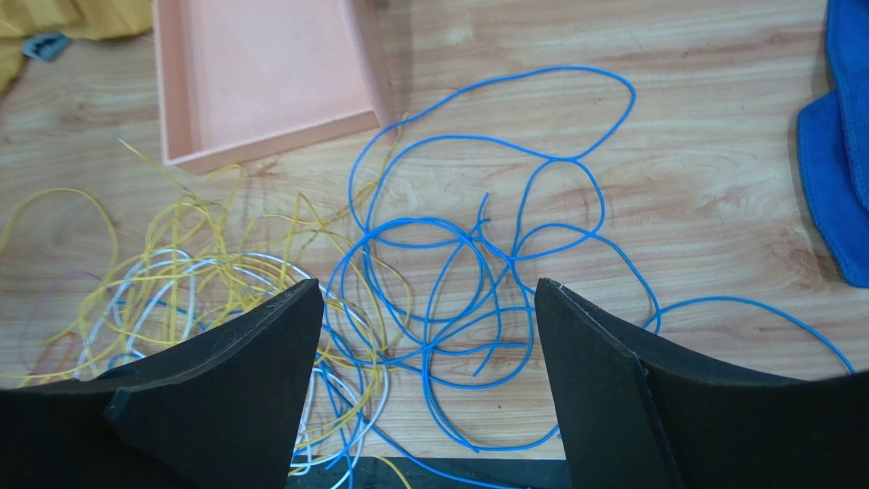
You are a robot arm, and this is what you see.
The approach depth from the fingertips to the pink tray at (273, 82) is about 233 millimetres.
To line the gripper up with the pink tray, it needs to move 122 millimetres left.
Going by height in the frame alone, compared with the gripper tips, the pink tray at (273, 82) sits higher.
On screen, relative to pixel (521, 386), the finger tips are higher.
